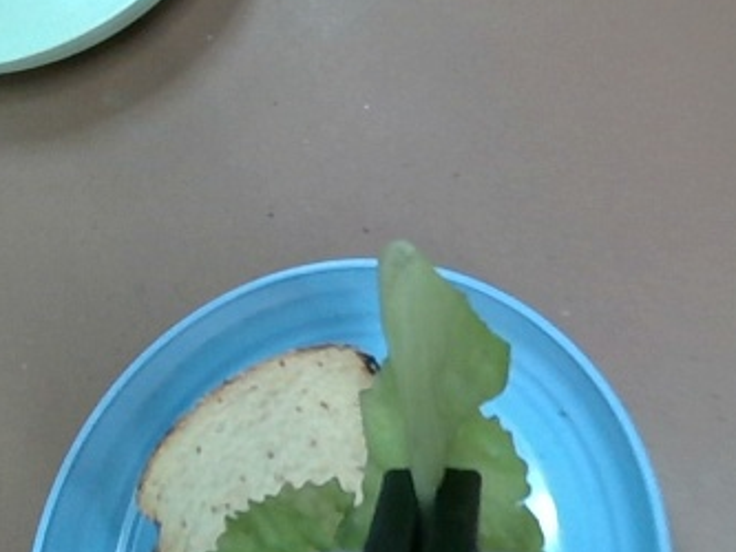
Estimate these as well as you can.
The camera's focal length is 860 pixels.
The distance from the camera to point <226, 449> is 28.7 centimeters.
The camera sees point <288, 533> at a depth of 24.7 centimeters.
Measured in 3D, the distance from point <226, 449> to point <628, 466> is 12.8 centimeters.
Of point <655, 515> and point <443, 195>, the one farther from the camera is point <443, 195>.
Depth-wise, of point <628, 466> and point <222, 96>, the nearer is point <628, 466>.
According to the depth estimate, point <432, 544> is 13.5 centimeters from the camera.
